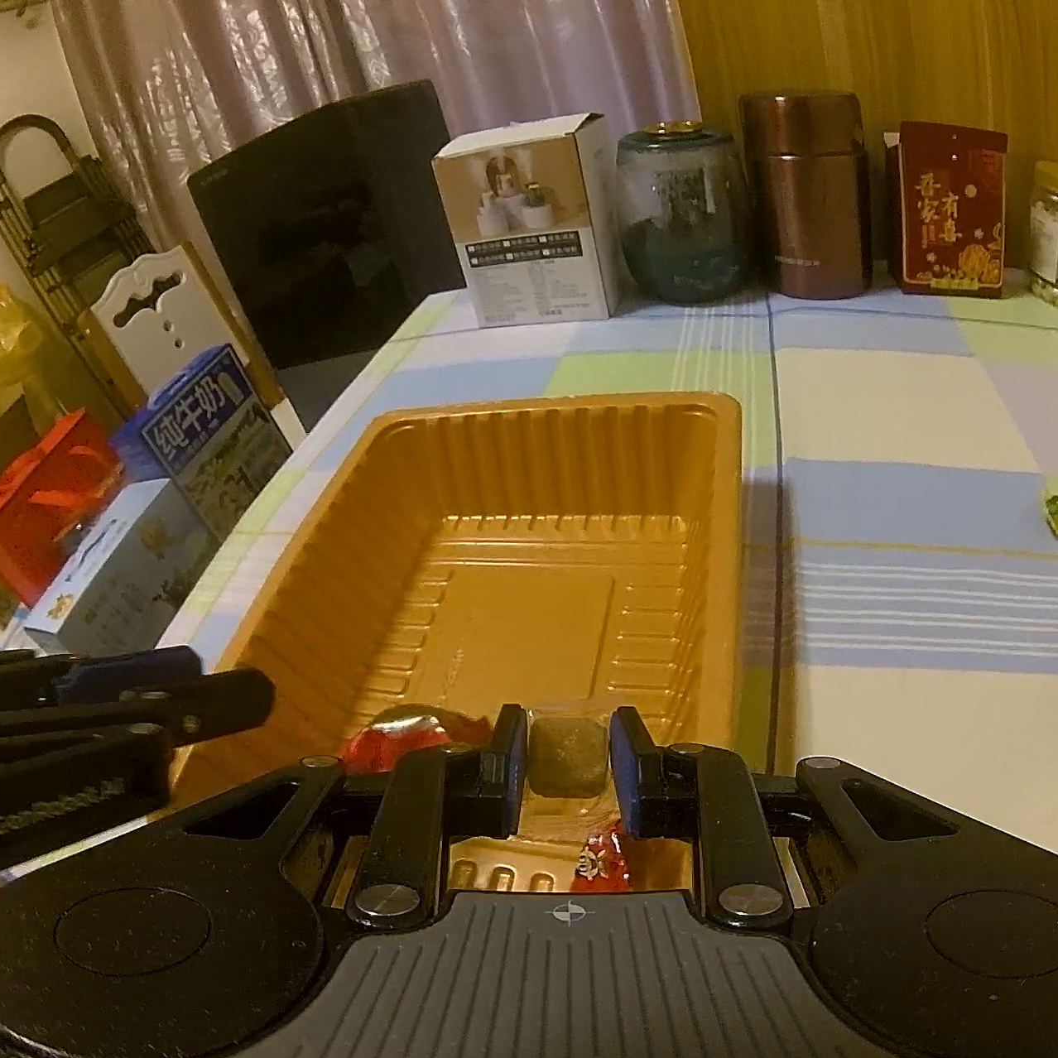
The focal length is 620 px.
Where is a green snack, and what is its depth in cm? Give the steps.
Pixel: (567, 749)
Opposite edges: (567, 716), (567, 797)
Span in the image = 797 - 716 = 81 px
Actual span ≈ 1.7 cm
Distance from the camera = focal length × actual span / span in the image = 620 × 1.7 / 81 = 13.0 cm
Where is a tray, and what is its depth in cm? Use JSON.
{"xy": [535, 555], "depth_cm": 34.3}
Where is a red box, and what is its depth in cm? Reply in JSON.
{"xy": [61, 480], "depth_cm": 81.2}
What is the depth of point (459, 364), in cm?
53.1
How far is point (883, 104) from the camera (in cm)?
40.6
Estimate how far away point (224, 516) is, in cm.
81.0
